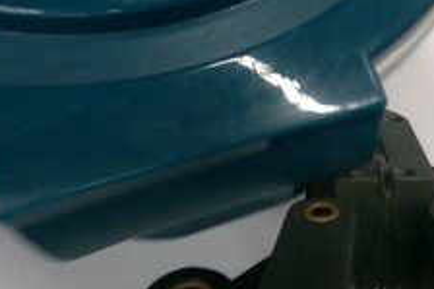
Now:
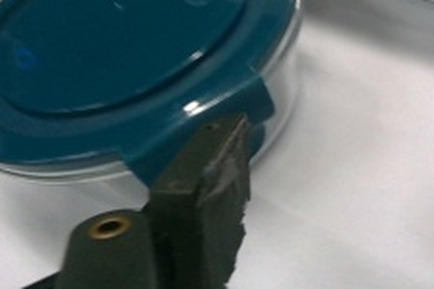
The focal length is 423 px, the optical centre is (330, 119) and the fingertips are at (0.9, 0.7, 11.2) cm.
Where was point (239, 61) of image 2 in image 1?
[342, 34]
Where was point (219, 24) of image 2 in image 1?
out of view
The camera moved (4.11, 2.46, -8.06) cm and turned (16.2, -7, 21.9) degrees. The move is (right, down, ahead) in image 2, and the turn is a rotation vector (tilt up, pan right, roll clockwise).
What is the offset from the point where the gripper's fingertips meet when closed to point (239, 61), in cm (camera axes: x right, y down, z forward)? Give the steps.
Match in image 1: (342, 34)
Lens distortion: small
Corrected for the turn = (342, 34) rotated by (-16.2, 7, -21.9) degrees = (383, 144)
Disparity in x = 383 - 239 = 144 px
Pixels from centre = 383 - 330 = 53 px
Depth = (focal length * move right - pixels from centre * move ahead) / disparity = (423 * 4.11 - 53 * (-8.06)) / 144 = (1738.53 - (-427.18)) / 144 = 2165.71 / 144 = 15.0 cm
Right of the camera = (x - centre x) * depth / focal length = (239 - 330) * 15.0 / 423 = -3.2 cm
Down from the camera = (y - centre y) * depth / focal length = (61 - 119) * 15.0 / 423 = -2.1 cm
Offset = (right, down, depth) - fingertips = (-3.2, -2.1, 15.0) - (0.9, 0.7, 11.2) = (-4.1, -2.8, 3.8) cm
Between the fingers? no
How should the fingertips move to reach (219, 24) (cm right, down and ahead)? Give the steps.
Match in image 1: out of view, so can't triangulate
Estimated depth ~ 16.1 cm
Right of the camera = (x - centre x) * depth / focal length = (219 - 330) * 16.1 / 423 = -4.2 cm
Down from the camera = (y - centre y) * depth / focal length = (24 - 119) * 16.1 / 423 = -3.6 cm
Offset = (right, down, depth) - fingertips = (-4.2, -3.6, 16.1) - (0.9, 0.7, 11.2) = (-5.1, -4.3, 4.9) cm
Between the fingers? no
